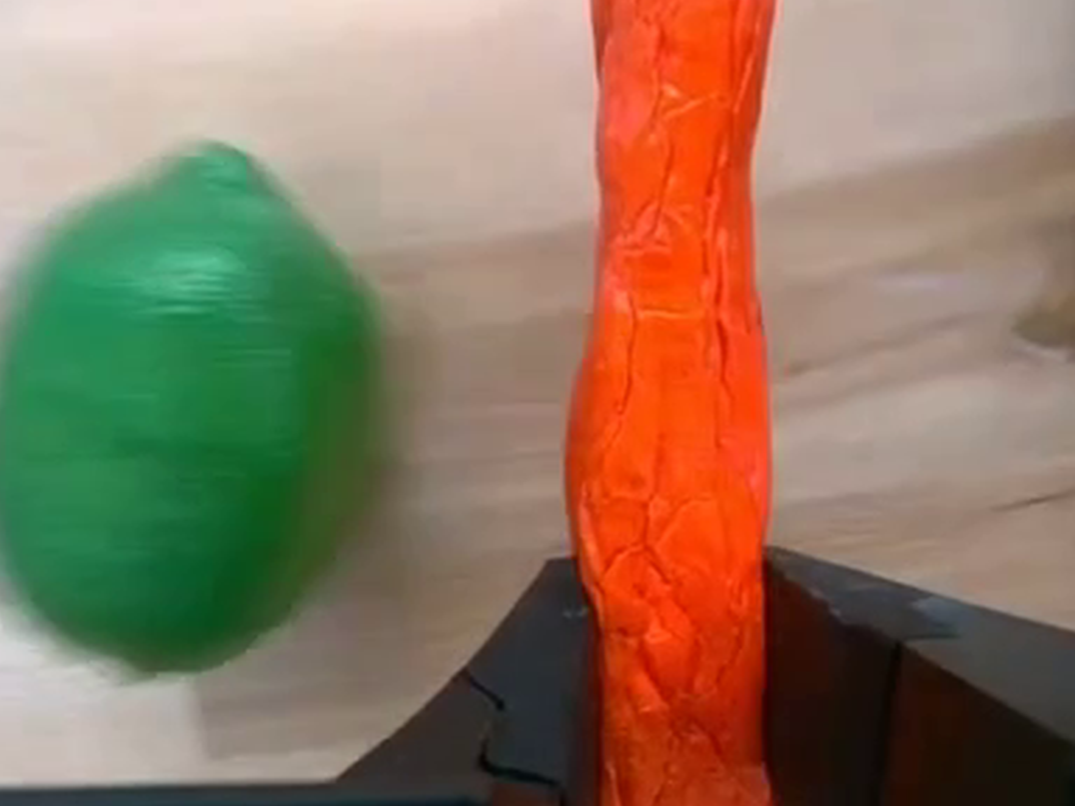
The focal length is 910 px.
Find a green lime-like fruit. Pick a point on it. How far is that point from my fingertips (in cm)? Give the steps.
Where the fingertips would meet: pixel (669, 591), depth ≈ 10.9 cm
Green lime-like fruit: pixel (177, 437), depth ≈ 10.4 cm
Forward = object depth - fingertip depth = 10.4 - 10.9 = -0.5 cm
Right of the fingertips ≈ -5.7 cm
Down from the fingertips ≈ -1.8 cm
Straight-line distance = sqrt(forward^2 + right^2 + down^2) = sqrt((-0.5)^2 + (-5.7)^2 + (-1.8)^2) = 6.0 cm
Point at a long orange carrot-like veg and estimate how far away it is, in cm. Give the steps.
Position in the image: (667, 440)
Edge pixels: (571, 418), (767, 415)
Size in pixels = sqrt((767 - 571)^2 + (418 - 415)^2) = 196 px
Real size ≈ 2.0 cm
Distance from the camera = focal length * real size / size in pixels = 910 * 2.0 / 196 = 9.3 cm
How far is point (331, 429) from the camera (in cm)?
11.5
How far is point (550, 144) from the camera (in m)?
0.15
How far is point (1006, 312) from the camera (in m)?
0.16
